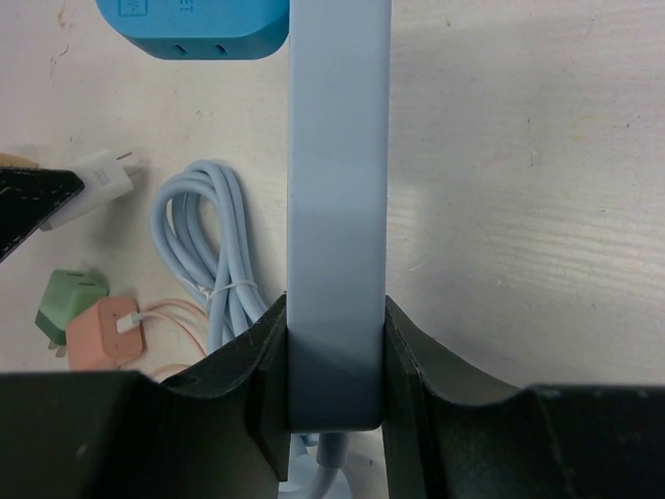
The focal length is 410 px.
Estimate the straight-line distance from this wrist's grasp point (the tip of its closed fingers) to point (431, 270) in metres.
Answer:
0.056

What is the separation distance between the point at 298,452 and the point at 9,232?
19.5cm

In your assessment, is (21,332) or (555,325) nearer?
(555,325)

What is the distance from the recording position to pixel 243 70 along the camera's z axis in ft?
0.835

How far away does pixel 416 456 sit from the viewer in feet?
0.227

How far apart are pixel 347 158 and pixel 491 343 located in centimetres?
10.7

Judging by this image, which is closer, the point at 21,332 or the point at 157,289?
the point at 157,289

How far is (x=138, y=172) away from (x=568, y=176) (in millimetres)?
277

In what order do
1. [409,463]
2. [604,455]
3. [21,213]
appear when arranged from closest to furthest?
[604,455] → [409,463] → [21,213]

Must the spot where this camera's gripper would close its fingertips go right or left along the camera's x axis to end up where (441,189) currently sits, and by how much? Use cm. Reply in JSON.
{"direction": "right", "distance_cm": 4.7}

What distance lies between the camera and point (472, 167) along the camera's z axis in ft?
0.590

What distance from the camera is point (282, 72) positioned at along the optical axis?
9.39 inches

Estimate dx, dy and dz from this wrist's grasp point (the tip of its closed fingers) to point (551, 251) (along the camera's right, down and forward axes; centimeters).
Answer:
(8.5, -2.0, 1.2)

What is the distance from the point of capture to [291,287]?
10.8 cm

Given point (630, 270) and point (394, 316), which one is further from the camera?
point (630, 270)

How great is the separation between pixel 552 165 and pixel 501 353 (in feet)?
0.260

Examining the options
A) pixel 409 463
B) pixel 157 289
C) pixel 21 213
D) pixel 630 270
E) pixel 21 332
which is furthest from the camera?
pixel 21 332

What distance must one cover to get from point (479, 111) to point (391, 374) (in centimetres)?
13.1

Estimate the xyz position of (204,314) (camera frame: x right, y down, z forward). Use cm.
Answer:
(-8.4, 3.6, 25.1)

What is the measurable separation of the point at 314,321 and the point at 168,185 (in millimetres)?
177

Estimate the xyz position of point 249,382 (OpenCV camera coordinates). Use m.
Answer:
(-0.016, 0.022, 0.072)

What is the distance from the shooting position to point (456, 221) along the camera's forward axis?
181mm

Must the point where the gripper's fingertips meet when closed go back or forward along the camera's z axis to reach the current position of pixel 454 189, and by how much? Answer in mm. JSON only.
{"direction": "forward", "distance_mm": 33}

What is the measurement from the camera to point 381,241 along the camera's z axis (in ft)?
0.358

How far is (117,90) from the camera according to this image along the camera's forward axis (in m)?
0.321

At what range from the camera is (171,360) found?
10.29 inches

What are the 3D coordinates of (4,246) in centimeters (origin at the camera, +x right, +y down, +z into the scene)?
(-18.4, -0.5, 22.0)
